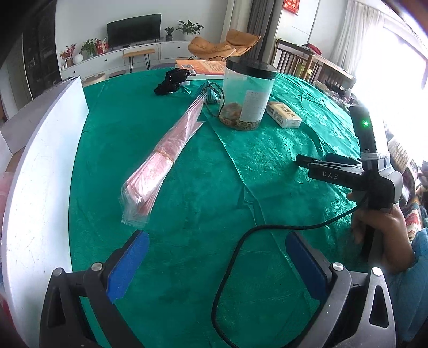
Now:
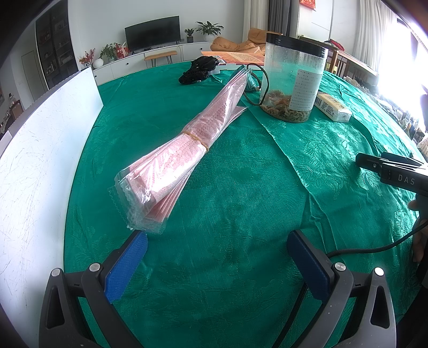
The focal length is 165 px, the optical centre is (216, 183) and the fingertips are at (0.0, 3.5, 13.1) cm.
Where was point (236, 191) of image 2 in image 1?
[192, 183]
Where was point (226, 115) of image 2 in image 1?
[186, 135]
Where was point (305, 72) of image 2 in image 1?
[253, 92]
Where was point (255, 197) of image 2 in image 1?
[205, 188]
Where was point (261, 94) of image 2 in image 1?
[219, 108]
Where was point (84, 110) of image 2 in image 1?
[75, 118]
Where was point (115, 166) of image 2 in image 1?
[106, 166]
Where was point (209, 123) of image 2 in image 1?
[174, 142]
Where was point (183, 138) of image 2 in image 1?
[156, 156]
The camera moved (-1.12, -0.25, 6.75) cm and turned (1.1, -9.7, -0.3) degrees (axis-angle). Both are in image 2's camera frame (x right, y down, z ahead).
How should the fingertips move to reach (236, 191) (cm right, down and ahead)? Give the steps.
Same point in image 1: (192, 183)
Lens distortion: small
Corrected for the turn = (192, 183) rotated by (-1.1, 9.7, 0.3) degrees = (220, 186)
Parallax in x = 220 - 236 = -16 px
Pixels from centre = 220 - 216 = 4 px
Depth = (focal length * move right - pixels from centre * move ahead) / parallax = (165 * (-1.12) - 4 * 6.75) / (-16) = (-184.8 - 27) / (-16) = -211.8 / (-16) = 13.2 cm
Right of the camera = (x - centre x) * depth / focal length = (236 - 216) * 13.2 / 165 = 1.6 cm
Down from the camera = (y - centre y) * depth / focal length = (191 - 183) * 13.2 / 165 = 0.6 cm
Offset = (right, down, depth) - fingertips = (1.6, 0.6, 13.2) - (0.0, 3.5, 13.1) = (1.6, -2.9, 0.1) cm
Between the fingers? no
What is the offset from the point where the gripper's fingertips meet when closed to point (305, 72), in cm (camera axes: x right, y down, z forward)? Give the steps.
Same point in image 1: (253, 92)
Lens distortion: too large to triangulate
Depth by eye ≈ 13.8 cm
Right of the camera ≈ 10.3 cm
Down from the camera ≈ -12.8 cm
Offset = (right, down, depth) - fingertips = (10.3, -12.8, 13.8) - (0.0, 3.5, 13.1) = (10.3, -16.3, 0.7) cm
Between the fingers? no
